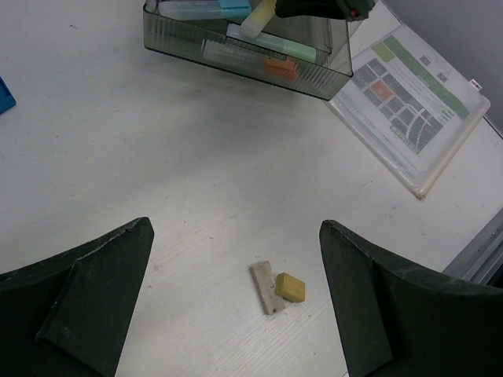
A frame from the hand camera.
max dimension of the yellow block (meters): 0.037
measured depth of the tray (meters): 0.354
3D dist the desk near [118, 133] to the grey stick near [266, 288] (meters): 0.243
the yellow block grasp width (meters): 0.024
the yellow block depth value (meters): 0.327
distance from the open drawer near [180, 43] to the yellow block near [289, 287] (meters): 0.288
